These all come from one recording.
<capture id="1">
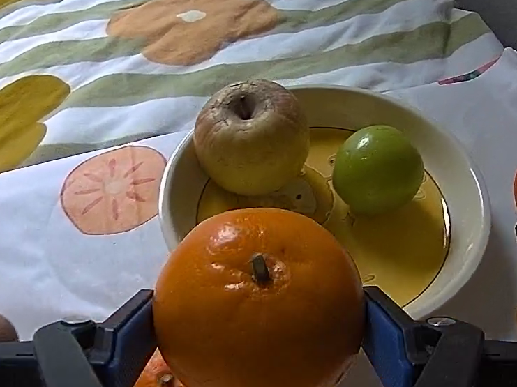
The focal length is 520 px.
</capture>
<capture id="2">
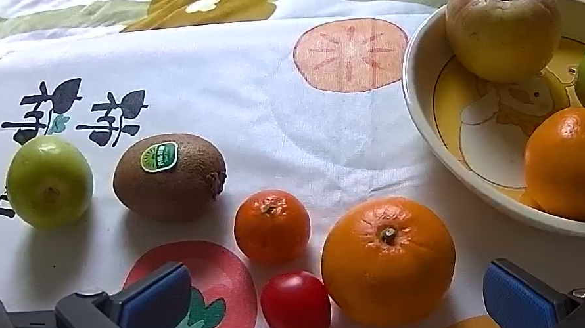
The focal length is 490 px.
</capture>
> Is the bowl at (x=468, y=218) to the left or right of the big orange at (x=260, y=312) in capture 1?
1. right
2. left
1
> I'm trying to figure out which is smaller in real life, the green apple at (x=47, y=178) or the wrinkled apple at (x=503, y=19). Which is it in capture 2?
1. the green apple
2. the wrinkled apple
1
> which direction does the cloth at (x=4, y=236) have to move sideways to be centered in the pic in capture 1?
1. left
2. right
2
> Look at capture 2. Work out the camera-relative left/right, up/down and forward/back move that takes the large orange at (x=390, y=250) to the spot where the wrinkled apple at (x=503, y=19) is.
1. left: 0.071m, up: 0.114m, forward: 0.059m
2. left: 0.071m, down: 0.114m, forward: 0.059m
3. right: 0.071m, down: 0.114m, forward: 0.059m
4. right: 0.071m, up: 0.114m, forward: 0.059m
4
